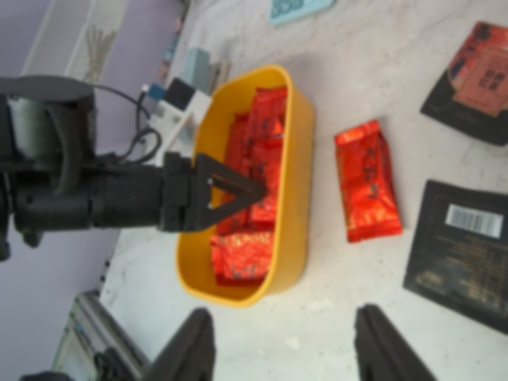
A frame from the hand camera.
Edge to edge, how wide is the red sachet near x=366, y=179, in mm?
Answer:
I'd estimate 51 millimetres.
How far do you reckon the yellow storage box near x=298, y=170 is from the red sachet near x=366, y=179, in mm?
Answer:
roughly 68 millimetres
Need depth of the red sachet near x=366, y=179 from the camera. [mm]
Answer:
Its depth is about 281 millimetres.
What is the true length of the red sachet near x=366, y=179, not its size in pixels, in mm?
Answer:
Estimated 105 millimetres.
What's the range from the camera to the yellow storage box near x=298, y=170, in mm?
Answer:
It's about 303 millimetres away.
